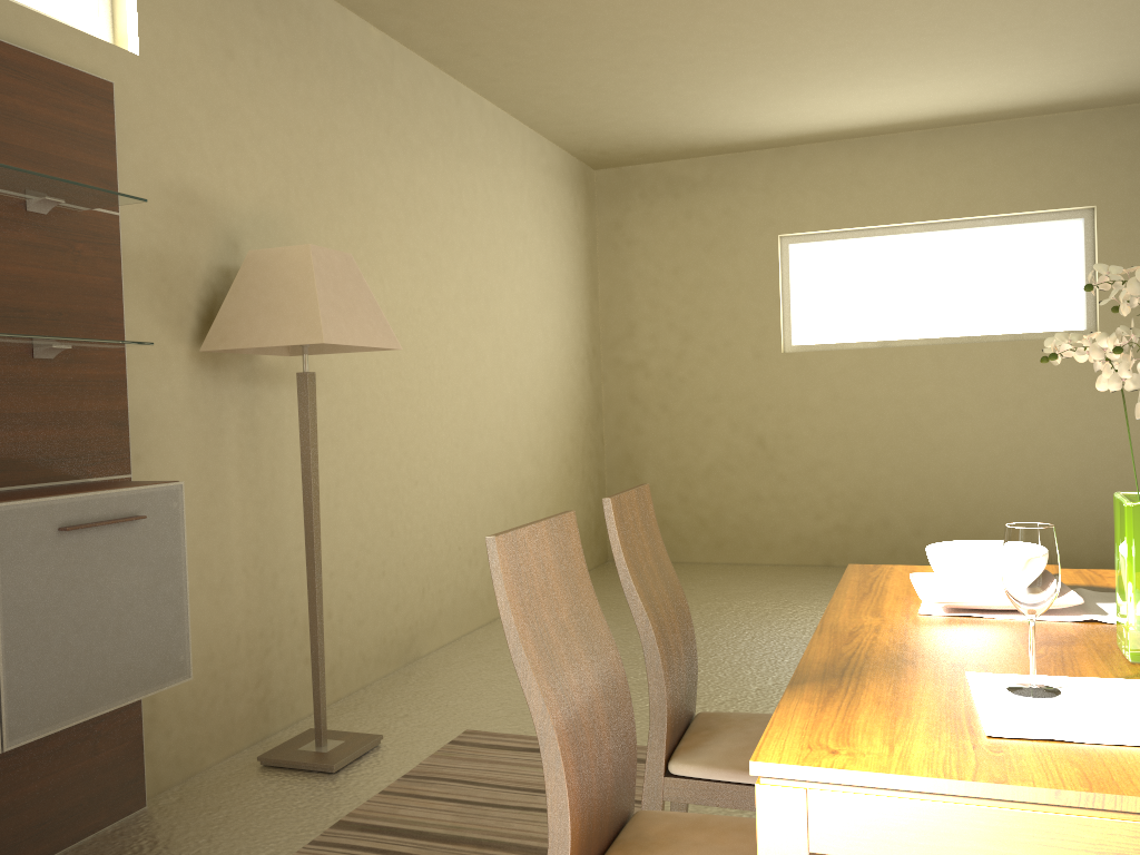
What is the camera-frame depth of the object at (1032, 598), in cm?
136.5
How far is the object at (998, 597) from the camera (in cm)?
194.1
